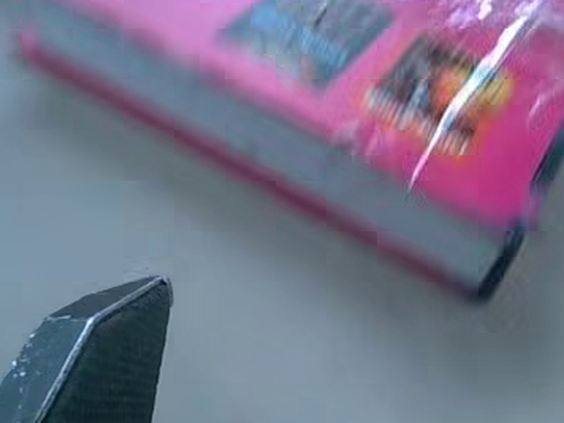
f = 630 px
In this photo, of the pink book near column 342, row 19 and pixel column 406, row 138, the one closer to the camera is pixel column 406, row 138.
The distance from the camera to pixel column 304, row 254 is 16.9 centimetres.
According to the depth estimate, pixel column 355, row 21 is 18.5 centimetres from the camera.
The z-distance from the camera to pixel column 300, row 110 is 16.0 centimetres.
